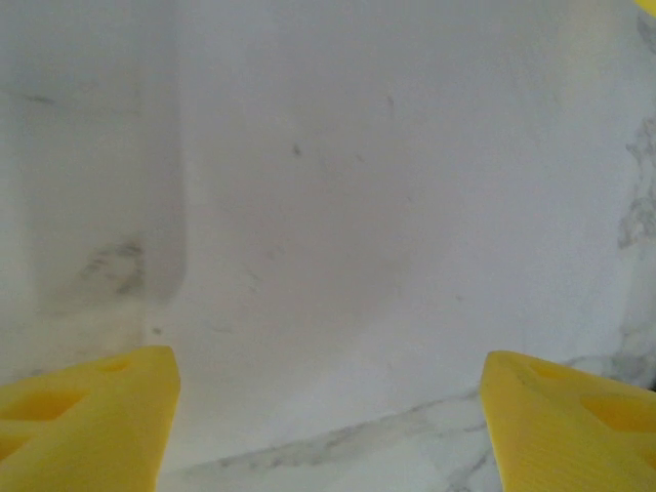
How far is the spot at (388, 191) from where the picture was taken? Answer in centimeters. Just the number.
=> 12.6
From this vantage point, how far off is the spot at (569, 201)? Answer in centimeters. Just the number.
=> 17.6
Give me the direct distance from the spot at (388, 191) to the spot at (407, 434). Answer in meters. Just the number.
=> 0.084
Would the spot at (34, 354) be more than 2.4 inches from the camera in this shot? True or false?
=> True
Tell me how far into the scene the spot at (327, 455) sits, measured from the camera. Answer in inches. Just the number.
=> 4.8
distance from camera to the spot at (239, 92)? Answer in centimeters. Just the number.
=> 10.0
